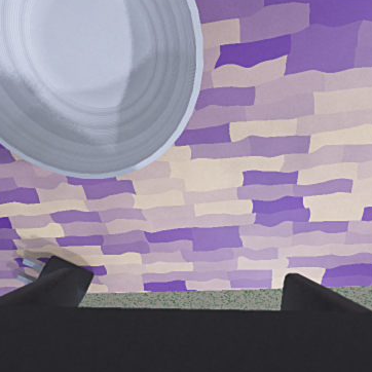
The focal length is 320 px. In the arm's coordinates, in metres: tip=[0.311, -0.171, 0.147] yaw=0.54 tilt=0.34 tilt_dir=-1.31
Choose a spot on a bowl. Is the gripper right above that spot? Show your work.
Bowl: pixel (69, 55)
Going straight down, the gripper lands at: (198, 165)
Gap right in the image ~ -0.074 m
Gap up in the image ~ 0.064 m
Image right, in the arm's axes = (cos(yaw), sin(yaw)) = (cos(0.54), sin(0.54)) = (0.858, 0.514)
Image up, in the arm's axes = (-sin(yaw), cos(yaw)) = (-0.514, 0.858)
Move = gap right * image right + gap up * image up = -0.074 * (0.858, 0.514) + 0.064 * (-0.514, 0.858) = (-0.096, 0.017) m
Target = tip + move = (0.311, -0.171) + (-0.096, 0.017) = (0.215, -0.154) m
Length of the move = sqrt((-0.096)**2 + 0.017**2) = 0.097 m
Lined up (within 0.02 m)? 0.097 >= 0.02, so no
